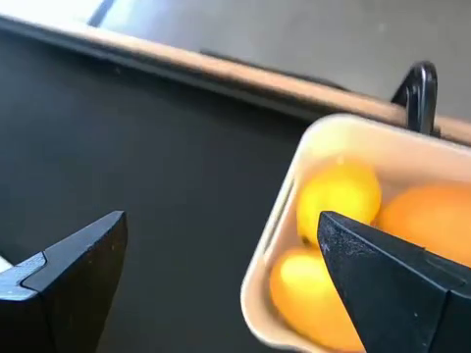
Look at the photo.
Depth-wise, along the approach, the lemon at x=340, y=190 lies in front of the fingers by 94 millimeters.
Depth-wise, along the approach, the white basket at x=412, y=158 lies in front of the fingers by 98 millimeters.
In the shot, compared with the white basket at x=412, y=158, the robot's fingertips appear lower.
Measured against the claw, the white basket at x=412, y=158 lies right.
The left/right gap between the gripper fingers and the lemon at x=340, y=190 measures 79 millimeters to the right.
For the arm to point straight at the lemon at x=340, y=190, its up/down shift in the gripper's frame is 25 millimeters down.
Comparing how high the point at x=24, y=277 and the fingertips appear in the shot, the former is lower.
